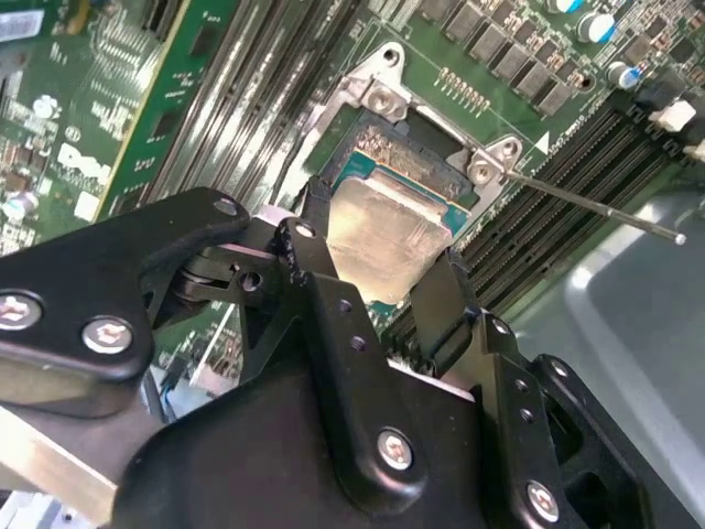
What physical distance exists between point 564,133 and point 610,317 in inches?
2.90

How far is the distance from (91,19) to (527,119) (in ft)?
0.498

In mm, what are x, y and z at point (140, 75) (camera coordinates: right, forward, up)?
(-73, 150, 65)

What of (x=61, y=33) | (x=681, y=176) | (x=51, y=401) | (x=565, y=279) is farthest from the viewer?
(x=565, y=279)

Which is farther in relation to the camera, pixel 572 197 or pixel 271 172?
pixel 271 172

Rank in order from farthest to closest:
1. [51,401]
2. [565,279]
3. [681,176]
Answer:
[565,279]
[681,176]
[51,401]

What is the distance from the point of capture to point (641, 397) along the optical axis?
145mm

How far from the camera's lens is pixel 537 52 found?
14.4 cm

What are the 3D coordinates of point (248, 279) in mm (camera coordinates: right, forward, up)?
(-25, 107, -4)

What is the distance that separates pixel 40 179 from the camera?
0.172 metres

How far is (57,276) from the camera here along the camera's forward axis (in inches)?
2.56

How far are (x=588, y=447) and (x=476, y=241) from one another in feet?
0.339

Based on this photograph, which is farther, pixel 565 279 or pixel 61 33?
pixel 565 279

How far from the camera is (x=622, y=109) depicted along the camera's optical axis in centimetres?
14.4

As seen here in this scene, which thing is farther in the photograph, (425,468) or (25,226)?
(25,226)

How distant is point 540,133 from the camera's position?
0.527 ft

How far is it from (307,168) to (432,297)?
0.068 m

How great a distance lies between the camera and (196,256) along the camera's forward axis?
97 mm

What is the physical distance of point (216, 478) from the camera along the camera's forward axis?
0.174ft

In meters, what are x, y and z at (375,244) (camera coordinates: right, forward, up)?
(0.008, 0.146, 0.006)

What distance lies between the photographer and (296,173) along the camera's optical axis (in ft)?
0.553

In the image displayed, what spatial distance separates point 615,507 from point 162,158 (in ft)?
0.543

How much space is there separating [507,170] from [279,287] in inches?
4.12
